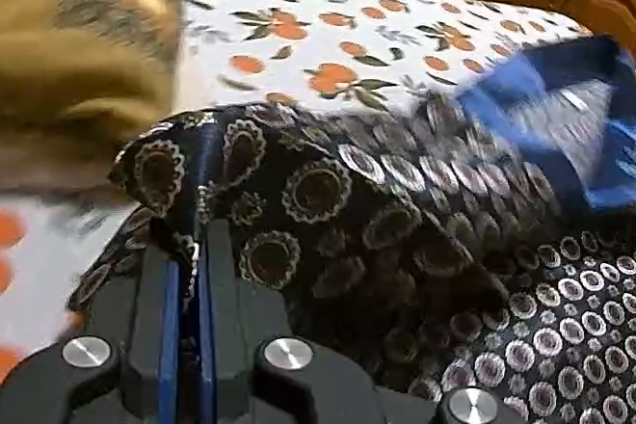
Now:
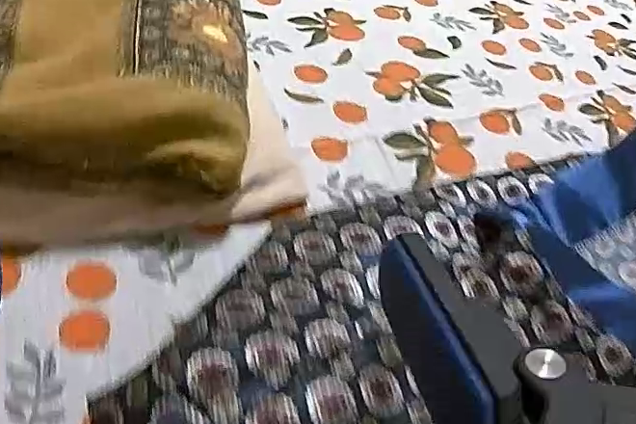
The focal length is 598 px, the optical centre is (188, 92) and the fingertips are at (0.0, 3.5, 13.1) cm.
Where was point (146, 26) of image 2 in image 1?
out of view
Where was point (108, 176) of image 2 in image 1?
[30, 126]
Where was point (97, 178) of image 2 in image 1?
[19, 127]
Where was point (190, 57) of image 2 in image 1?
[124, 21]
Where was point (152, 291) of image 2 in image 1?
[59, 247]
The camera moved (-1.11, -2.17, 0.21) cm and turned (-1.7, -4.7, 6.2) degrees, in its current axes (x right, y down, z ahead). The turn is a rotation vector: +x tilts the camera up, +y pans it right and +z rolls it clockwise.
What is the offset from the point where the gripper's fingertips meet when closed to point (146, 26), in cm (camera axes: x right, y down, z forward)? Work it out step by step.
In image 1: out of view, so can't triangulate
Depth ≈ 27.0 cm
Right of the camera = (x − centre x) × depth / focal length = (146 − 188) × 27.0 / 598 = -1.9 cm
Down from the camera = (y − centre y) × depth / focal length = (26 − 92) × 27.0 / 598 = -3.0 cm
Offset = (right, down, depth) − fingertips = (-1.9, -3.0, 27.0) − (0.0, 3.5, 13.1) = (-1.9, -6.5, 13.9) cm
Between the fingers? no
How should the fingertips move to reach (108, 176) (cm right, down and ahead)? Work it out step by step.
In image 1: (30, 126)
Lens distortion: small
With the camera's turn undone = (30, 126) rotated by (1.7, 4.7, -6.2) degrees = (85, 122)
Disparity in y = 122 − 176 = -54 px
Pixels from centre = 122 − 92 = 30 px
Depth = (focal length × move down − pixels from centre × move ahead) / disparity = (598 × (-2.17) − 30 × 0.21) / (-54) = (-1297.66 − 6.3) / (-54) = -1303.96 / (-54) = 24.1 cm
Right of the camera = (x − centre x) × depth / focal length = (108 − 188) × 24.1 / 598 = -3.2 cm
Down from the camera = (y − centre y) × depth / focal length = (176 − 92) × 24.1 / 598 = 3.4 cm
Offset = (right, down, depth) − fingertips = (-3.2, 3.4, 24.1) − (0.0, 3.5, 13.1) = (-3.2, -0.1, 11.0) cm
Between the fingers? no
